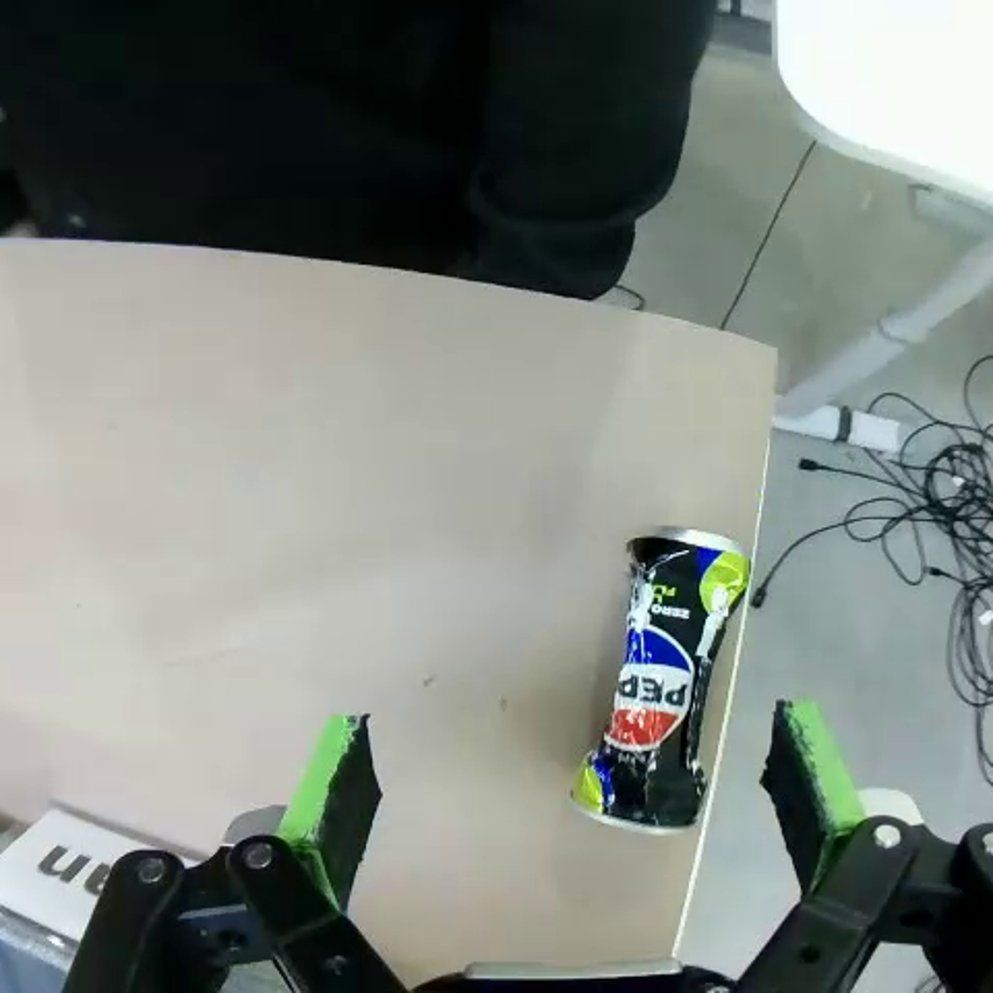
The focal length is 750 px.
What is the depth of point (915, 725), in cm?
116.9
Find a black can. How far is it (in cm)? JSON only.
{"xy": [642, 780], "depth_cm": 25.8}
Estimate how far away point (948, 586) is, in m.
1.21
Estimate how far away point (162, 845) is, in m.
0.29
